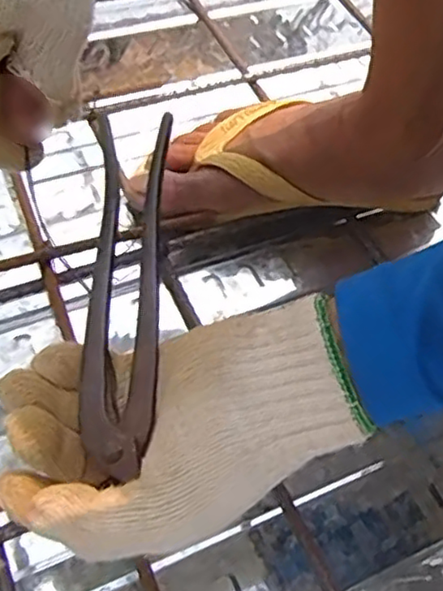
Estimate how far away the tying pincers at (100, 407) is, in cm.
33.3
